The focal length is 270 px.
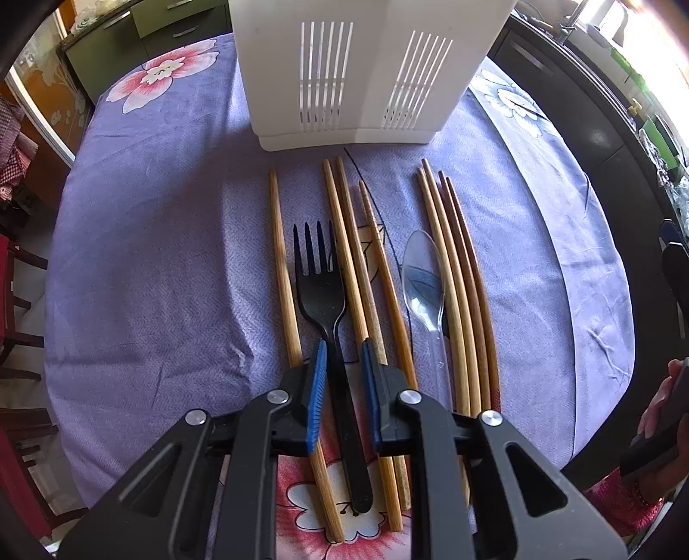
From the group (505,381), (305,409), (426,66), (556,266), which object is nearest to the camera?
(305,409)

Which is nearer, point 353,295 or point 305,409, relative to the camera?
point 305,409

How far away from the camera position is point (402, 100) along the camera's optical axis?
0.422ft

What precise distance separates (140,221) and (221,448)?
15.6 cm

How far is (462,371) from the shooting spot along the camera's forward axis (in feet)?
0.436

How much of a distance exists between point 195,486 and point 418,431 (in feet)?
0.201

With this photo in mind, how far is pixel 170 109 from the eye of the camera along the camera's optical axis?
0.167m

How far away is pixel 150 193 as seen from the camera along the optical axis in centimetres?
14.4

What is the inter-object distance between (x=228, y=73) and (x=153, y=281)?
0.213 metres

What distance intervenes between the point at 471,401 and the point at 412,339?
5.4 cm

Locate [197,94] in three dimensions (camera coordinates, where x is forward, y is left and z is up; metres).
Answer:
(0.174, 0.136, 0.175)

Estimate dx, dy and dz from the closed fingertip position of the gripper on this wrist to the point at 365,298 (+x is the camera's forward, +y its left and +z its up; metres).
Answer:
(0.009, -0.012, 0.026)

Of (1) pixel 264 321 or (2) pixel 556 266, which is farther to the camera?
(2) pixel 556 266

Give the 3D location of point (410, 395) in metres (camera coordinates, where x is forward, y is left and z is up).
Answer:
(0.077, -0.021, -0.036)

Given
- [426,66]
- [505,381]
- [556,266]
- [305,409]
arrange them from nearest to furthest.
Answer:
1. [305,409]
2. [426,66]
3. [505,381]
4. [556,266]

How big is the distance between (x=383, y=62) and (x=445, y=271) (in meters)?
0.123

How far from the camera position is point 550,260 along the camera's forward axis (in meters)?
0.166

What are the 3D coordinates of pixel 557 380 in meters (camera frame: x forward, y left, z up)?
(0.142, -0.164, -0.075)

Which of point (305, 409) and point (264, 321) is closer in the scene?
point (305, 409)

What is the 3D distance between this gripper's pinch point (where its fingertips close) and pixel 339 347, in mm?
3

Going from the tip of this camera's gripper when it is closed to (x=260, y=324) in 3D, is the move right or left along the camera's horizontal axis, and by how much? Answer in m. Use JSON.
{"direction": "left", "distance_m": 0.043}

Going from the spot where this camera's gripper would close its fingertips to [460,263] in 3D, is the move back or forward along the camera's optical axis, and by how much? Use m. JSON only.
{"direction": "forward", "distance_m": 0.023}

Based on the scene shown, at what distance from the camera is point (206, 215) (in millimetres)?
144

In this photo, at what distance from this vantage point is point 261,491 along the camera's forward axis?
0.137ft

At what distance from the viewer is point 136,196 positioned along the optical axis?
14.2 cm

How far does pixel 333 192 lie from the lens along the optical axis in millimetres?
154

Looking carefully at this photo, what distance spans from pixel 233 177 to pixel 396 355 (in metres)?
0.147
